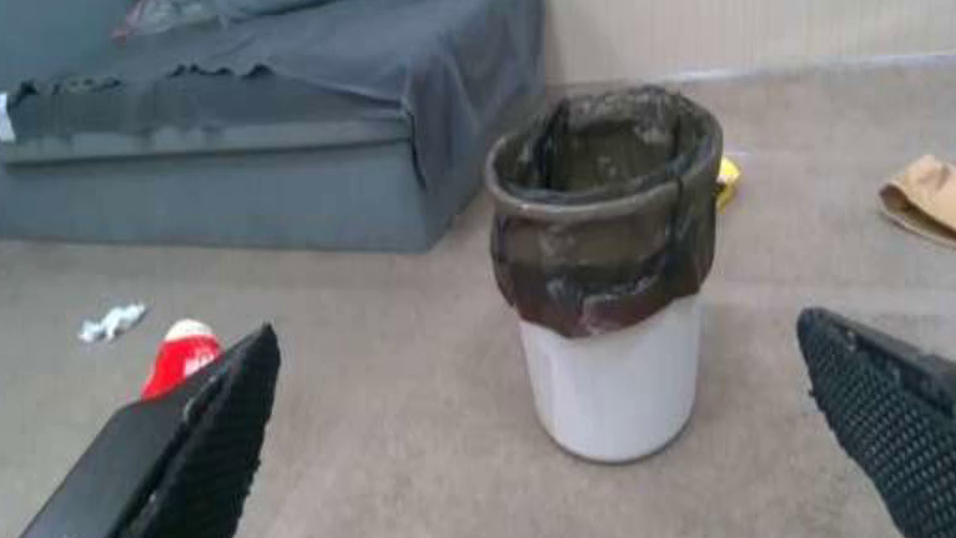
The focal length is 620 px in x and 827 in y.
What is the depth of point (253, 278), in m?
1.163
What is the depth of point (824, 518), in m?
0.562
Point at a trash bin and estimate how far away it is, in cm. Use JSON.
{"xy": [604, 237], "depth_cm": 57.3}
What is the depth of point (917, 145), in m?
1.102
